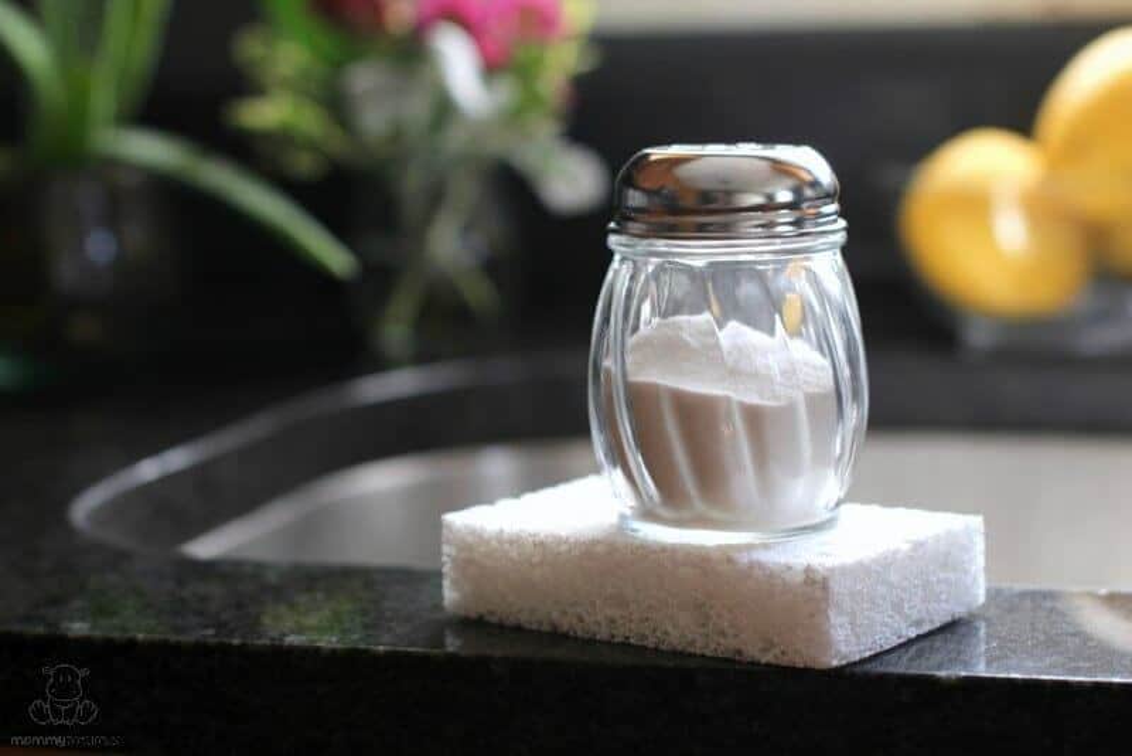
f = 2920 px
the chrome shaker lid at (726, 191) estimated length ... 2 inches
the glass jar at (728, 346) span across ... 3 inches
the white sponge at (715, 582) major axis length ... 5 inches
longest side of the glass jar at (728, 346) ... 4 inches
